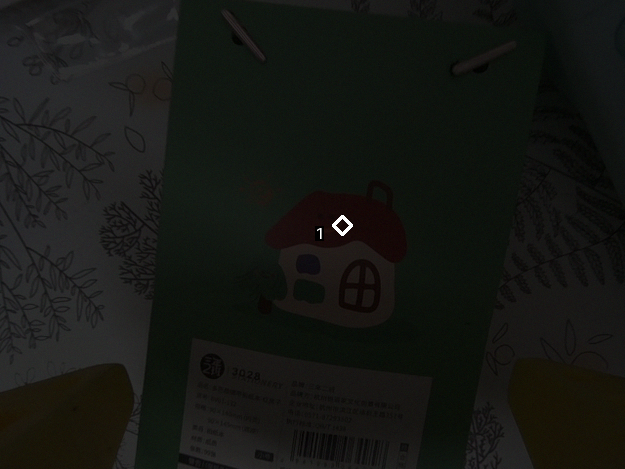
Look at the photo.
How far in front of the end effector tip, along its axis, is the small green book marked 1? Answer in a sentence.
In the pointing direction, the distance still to close between the jaws and the small green book marked 1 is 1.8cm.

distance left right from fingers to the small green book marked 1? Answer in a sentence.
Seen from the wrist camera, the small green book marked 1 is offset from the fingertips by 0.6cm right.

